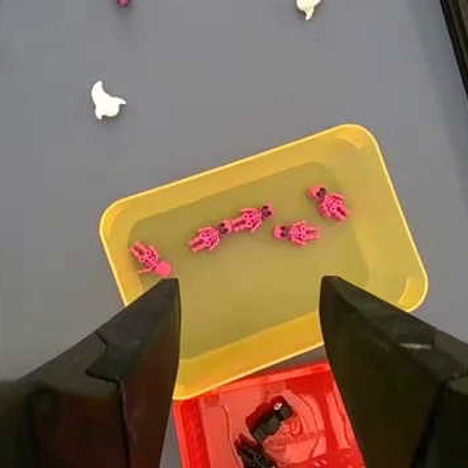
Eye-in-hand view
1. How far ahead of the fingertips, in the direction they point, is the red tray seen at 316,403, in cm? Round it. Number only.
16
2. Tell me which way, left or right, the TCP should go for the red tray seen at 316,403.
right
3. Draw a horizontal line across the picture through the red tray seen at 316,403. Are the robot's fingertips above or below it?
above
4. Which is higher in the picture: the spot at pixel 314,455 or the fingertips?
the fingertips
